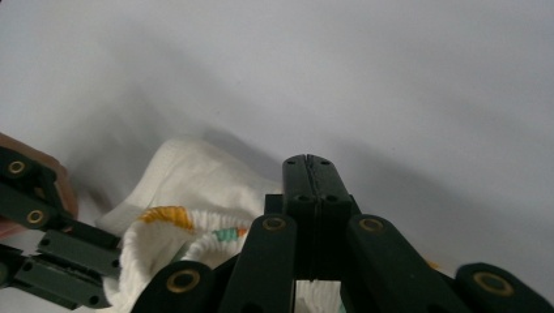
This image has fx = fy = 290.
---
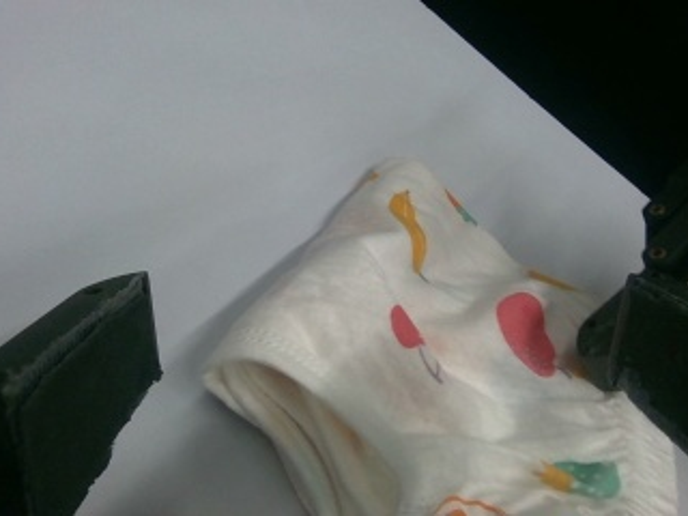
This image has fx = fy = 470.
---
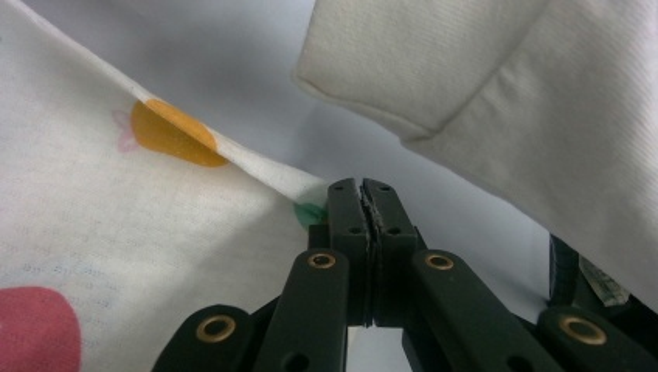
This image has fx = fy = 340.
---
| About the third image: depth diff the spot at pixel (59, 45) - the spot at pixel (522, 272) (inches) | -4.7 |
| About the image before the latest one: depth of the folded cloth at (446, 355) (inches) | 5.9 |
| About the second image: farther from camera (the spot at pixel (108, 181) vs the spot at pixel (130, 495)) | spot at pixel (108, 181) |
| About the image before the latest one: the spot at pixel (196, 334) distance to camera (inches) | 5.7 |
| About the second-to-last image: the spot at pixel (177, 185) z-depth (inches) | 6.9 |
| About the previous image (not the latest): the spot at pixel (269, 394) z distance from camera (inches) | 5.0 |
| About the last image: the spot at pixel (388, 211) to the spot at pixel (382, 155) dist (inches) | 3.6 |
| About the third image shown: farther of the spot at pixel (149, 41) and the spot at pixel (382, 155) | spot at pixel (382, 155) |
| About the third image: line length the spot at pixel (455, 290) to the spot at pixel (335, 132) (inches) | 4.6 |
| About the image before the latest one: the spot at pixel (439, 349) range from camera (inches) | 5.9 |
